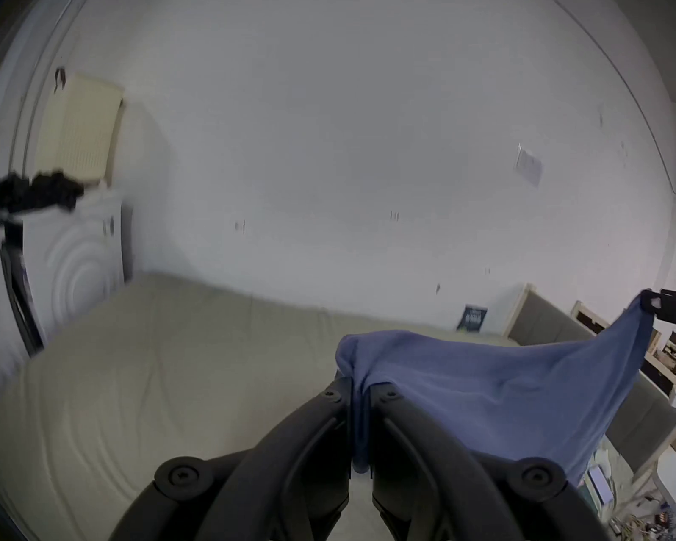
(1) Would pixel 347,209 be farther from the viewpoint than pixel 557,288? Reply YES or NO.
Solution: NO.
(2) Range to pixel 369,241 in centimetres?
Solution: ~105.2 cm.
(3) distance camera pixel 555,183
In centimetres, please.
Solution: ~98.6 cm.
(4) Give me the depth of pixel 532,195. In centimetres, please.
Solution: ~101.1 cm.
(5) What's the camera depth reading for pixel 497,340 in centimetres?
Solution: ~113.2 cm.
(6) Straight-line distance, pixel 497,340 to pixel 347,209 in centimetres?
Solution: ~109.6 cm.
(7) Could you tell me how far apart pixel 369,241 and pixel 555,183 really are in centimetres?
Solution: ~122.2 cm.
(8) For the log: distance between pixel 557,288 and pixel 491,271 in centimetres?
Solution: ~71.9 cm.
